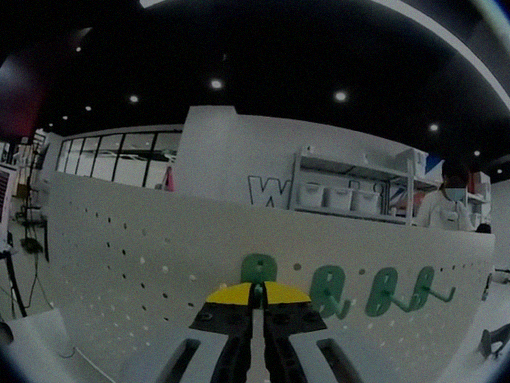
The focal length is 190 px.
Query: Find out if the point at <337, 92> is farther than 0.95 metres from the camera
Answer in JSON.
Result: {"result": true}
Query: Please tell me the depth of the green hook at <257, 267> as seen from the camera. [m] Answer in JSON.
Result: {"result_m": 0.13}
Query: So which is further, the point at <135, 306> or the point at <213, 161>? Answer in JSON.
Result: {"result": "point at <213, 161>"}
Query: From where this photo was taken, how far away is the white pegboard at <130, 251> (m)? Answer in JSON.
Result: {"result_m": 0.14}
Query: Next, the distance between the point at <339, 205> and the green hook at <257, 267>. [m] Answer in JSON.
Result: {"result_m": 1.99}
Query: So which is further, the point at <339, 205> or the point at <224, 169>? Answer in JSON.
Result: {"result": "point at <224, 169>"}
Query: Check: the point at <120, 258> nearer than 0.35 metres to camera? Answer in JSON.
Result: {"result": true}
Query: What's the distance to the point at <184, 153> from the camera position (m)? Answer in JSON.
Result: {"result_m": 2.49}
